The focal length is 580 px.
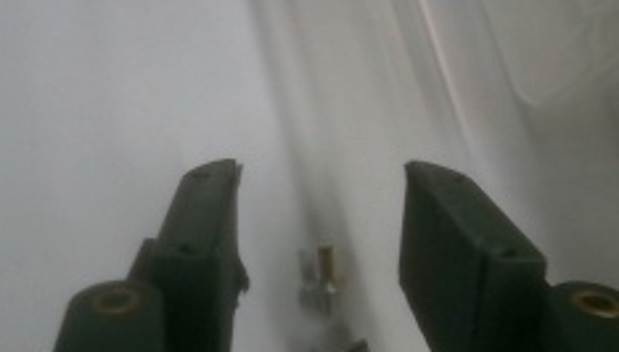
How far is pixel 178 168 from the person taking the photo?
0.13 metres

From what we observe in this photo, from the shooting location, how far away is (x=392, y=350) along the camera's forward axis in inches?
5.06

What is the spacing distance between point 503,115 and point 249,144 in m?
0.06

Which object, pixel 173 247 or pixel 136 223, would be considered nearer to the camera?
pixel 173 247

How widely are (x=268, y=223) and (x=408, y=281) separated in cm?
4.4

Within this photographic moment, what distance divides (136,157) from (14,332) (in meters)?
0.05

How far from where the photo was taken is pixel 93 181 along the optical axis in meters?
0.13

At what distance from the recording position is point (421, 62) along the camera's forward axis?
147 millimetres

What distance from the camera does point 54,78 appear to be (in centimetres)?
13.4

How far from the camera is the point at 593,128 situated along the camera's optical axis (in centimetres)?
14.8

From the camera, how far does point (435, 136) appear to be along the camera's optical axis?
0.467 ft

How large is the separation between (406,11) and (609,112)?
0.188 feet

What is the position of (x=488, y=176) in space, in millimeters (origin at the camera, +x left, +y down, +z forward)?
(-43, 0, 142)

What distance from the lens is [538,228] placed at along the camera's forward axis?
14.0cm

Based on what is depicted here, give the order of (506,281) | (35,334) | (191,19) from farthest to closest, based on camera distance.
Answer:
(191,19)
(35,334)
(506,281)

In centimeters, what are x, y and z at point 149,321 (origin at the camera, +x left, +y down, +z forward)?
(1.8, 1.6, 6.4)

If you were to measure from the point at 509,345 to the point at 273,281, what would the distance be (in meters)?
0.06

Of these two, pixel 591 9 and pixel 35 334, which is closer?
pixel 35 334

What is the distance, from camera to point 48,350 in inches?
4.70

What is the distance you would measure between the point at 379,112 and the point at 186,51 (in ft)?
0.16

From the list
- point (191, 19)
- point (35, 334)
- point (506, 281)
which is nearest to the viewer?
point (506, 281)

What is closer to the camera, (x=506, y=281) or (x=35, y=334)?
(x=506, y=281)

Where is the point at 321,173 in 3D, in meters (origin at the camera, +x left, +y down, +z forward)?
(-0.002, -0.001, 0.136)
